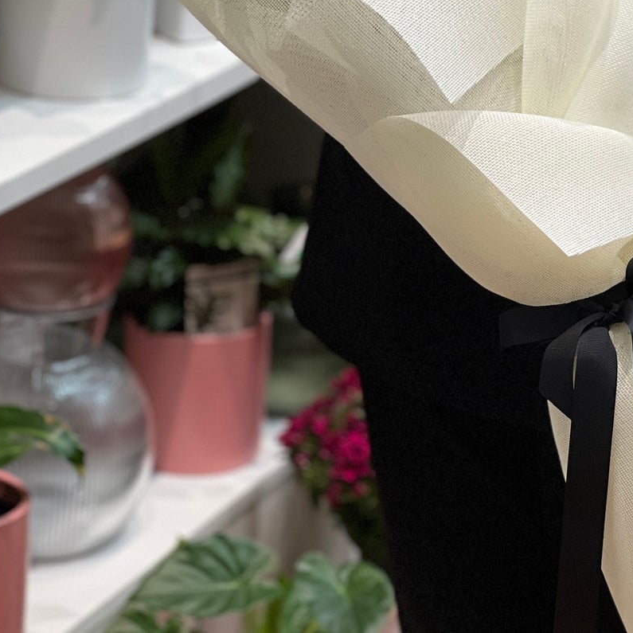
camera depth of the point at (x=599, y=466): 133 centimetres
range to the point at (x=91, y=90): 196 centimetres
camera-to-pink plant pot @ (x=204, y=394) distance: 223 centimetres
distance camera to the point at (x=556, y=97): 134 centimetres
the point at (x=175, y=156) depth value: 230 centimetres
